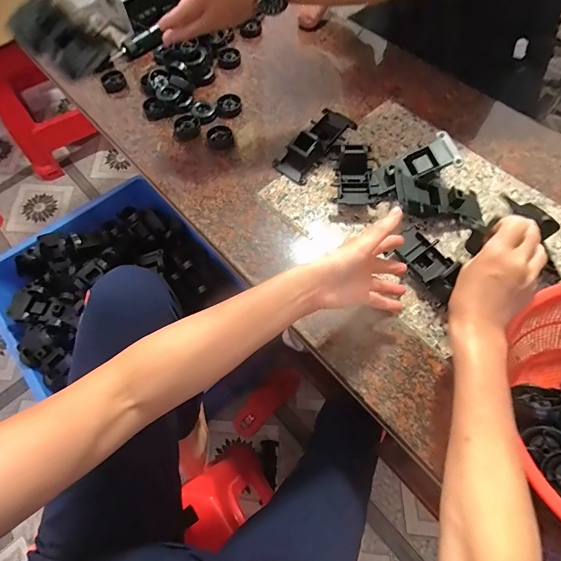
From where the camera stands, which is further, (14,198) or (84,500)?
(14,198)

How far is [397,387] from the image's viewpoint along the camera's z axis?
45.4 centimetres

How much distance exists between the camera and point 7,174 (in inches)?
61.91

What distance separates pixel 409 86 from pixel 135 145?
55.3cm

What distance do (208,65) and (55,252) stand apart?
0.56m

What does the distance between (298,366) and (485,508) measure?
0.79m

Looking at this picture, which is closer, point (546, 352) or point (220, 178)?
point (546, 352)

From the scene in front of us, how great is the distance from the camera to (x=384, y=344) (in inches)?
18.91

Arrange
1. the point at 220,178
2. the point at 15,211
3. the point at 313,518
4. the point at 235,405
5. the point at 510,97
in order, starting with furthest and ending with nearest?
the point at 15,211 → the point at 235,405 → the point at 510,97 → the point at 220,178 → the point at 313,518

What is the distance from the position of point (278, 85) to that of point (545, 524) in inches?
31.63

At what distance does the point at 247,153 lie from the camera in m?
0.65

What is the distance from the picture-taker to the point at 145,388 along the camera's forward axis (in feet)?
1.06

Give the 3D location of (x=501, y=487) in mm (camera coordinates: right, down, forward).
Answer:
(168, 157, 276)

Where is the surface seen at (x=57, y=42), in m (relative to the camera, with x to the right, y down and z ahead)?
(-0.348, -0.371, 0.567)

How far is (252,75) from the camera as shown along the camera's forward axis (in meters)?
0.75

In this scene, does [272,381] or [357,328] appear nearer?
[357,328]

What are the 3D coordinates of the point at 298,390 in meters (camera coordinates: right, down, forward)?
(0.052, 0.320, 1.060)

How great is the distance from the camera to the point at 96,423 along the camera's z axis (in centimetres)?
28.7

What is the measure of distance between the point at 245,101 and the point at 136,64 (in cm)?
30.4

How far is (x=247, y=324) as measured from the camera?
0.36 metres

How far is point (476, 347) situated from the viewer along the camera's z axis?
0.34 meters

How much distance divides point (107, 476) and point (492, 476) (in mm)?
408

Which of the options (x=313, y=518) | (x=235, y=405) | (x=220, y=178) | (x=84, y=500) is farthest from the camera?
(x=235, y=405)
